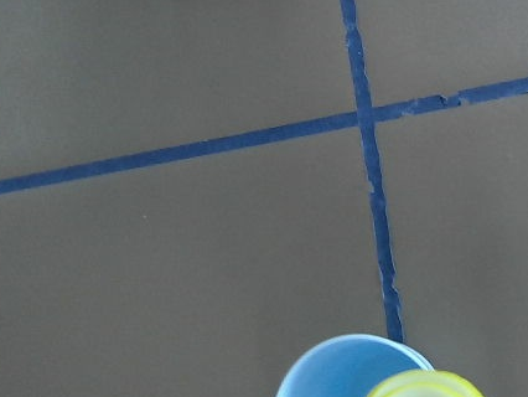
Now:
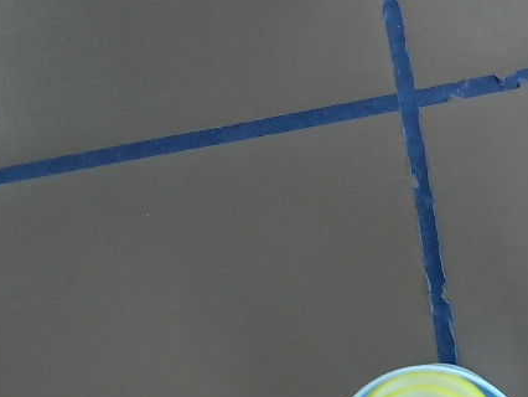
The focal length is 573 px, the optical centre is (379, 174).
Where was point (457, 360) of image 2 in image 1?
[404, 340]
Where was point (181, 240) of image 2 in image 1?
[172, 237]
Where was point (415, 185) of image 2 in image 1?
[371, 190]
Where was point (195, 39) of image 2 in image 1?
[186, 64]
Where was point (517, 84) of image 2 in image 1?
[458, 103]
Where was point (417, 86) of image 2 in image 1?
[374, 104]
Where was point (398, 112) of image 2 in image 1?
[357, 127]
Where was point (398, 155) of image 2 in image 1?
[357, 164]
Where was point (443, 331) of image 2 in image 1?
[392, 316]
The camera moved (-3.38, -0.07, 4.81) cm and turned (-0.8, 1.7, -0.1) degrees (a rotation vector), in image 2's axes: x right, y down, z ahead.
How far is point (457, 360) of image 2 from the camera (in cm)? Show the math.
In image 1: (404, 340)
Lens distortion: small
Corrected for the turn = (404, 340) rotated by (0.8, -1.7, 0.1) degrees = (387, 331)
Parallax in x = 387 − 457 = -70 px
Pixels from centre = 387 − 379 = 8 px
Depth = (focal length × move right − pixels from centre × move ahead) / parallax = (573 × (-3.38) − 8 × 4.81) / (-70) = (-1936.74 − 38.48) / (-70) = -1975.22 / (-70) = 28.2 cm
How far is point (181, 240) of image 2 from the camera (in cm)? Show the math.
In image 1: (172, 237)
Lens distortion: small
Corrected for the turn = (172, 237) rotated by (0.8, -1.7, 0.1) degrees = (153, 229)
Parallax in x = 153 − 181 = -28 px
Pixels from centre = 153 − 379 = -226 px
Depth = (focal length × move right − pixels from centre × move ahead) / parallax = (573 × (-3.38) − (-226) × 4.81) / (-28) = (-1936.74 − (-1087.06)) / (-28) = -849.68 / (-28) = 30.3 cm
